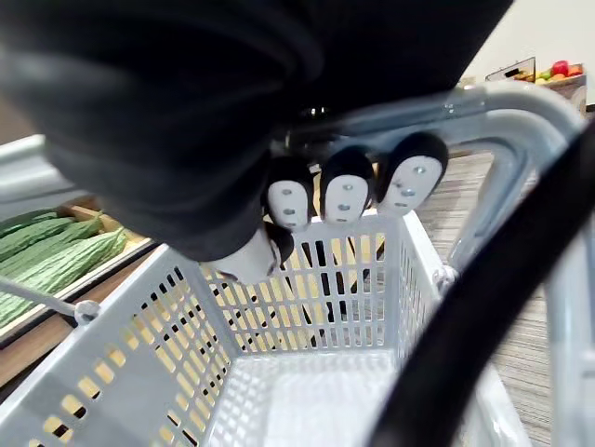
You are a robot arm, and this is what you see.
true distance the spot at pixel 86,347 to the spot at pixel 548,103 (centimeters):
27
the spot at pixel 86,347/the spot at pixel 275,156 closer to camera:
spot at pixel 275,156
the spot at pixel 382,296 minus the spot at pixel 269,141 depth (centimeters):
24
the spot at pixel 36,191 distance from viewpoint (centimeters):
7
sensor-to-spot at pixel 548,103 distance (centimeters):
7
lens-to-spot at pixel 357,144 distance (centimeters):
8
3D distance between the spot at pixel 357,144 and the spot at pixel 36,191 (centimeters):
9
